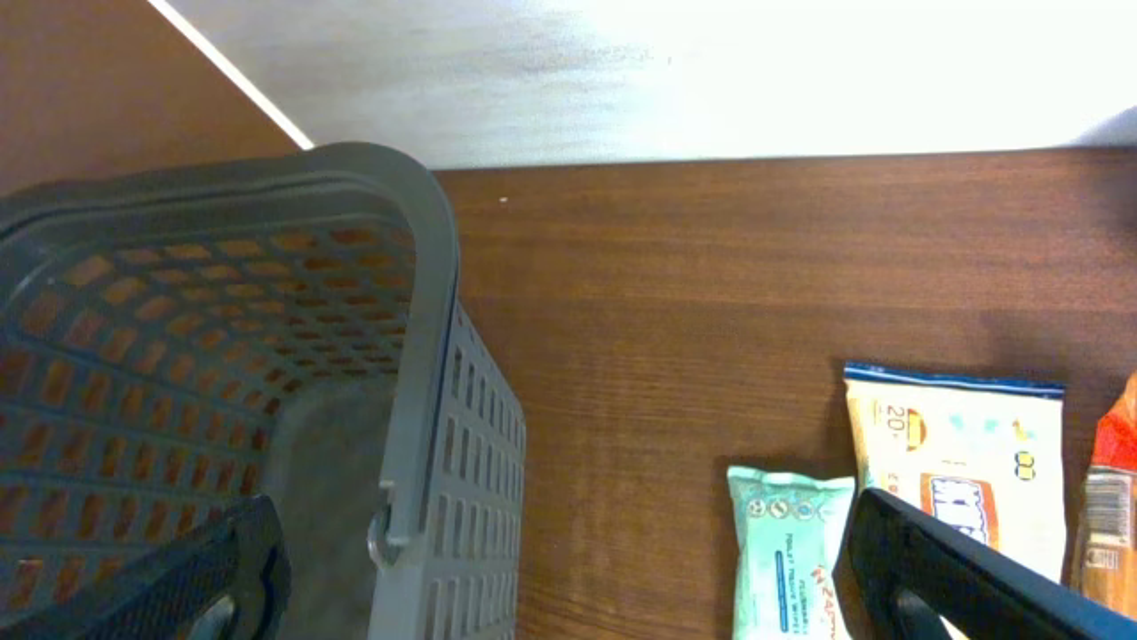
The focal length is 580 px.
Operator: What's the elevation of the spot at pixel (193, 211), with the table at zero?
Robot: ~276 mm
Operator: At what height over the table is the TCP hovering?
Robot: ~373 mm
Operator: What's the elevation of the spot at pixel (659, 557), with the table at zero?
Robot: ~0 mm
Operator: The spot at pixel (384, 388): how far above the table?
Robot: ~35 mm
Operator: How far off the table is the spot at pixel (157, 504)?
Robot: ~128 mm
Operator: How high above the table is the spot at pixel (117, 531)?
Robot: ~150 mm
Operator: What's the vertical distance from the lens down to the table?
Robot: ~471 mm
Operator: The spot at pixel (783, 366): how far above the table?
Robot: ~0 mm
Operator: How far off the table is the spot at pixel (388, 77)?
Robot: ~126 mm
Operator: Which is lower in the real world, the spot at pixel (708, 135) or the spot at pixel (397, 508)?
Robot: the spot at pixel (708, 135)
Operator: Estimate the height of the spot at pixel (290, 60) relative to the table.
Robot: ~157 mm
